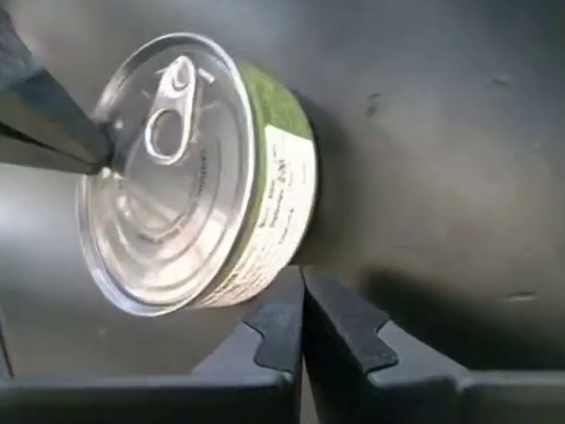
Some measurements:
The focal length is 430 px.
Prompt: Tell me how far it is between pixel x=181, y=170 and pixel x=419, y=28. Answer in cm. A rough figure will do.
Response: 8 cm

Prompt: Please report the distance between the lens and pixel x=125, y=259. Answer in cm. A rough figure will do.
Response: 14 cm

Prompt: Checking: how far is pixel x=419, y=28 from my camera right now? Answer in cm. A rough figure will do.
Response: 12 cm

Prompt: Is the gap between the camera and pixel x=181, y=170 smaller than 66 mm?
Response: No

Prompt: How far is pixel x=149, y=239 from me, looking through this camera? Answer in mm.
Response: 130 mm

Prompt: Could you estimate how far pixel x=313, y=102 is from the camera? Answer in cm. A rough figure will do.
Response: 14 cm

